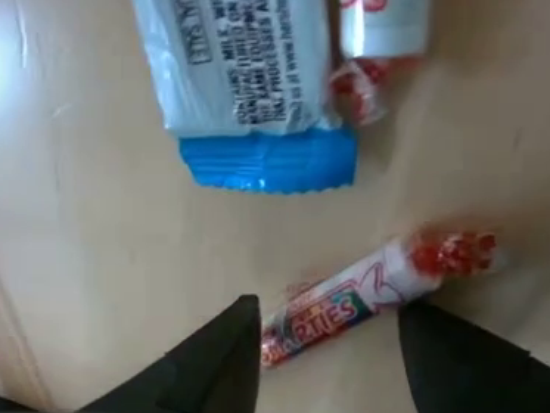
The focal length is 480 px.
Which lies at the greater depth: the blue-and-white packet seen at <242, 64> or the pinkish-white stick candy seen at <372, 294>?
Probably the pinkish-white stick candy.
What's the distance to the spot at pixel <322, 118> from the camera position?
Depth: 2.9 in.
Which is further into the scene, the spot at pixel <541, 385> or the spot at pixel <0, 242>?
That's the spot at pixel <0, 242>.
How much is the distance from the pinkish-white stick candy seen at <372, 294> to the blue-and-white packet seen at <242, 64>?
Roughly 2.1 in in a straight line.
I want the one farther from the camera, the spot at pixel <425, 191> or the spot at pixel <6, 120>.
The spot at pixel <6, 120> is deeper.
